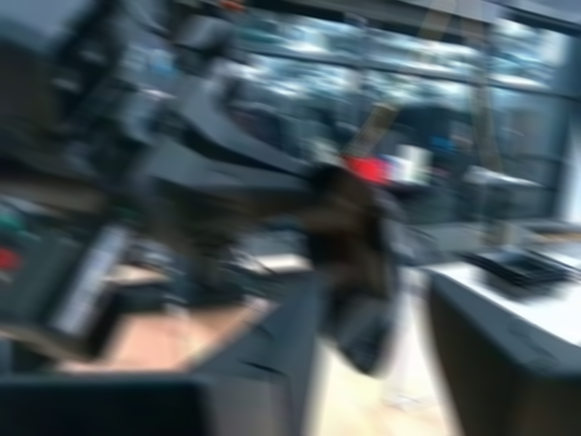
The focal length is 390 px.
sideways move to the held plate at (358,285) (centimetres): left 0.3
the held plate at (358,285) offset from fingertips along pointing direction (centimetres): 5.4
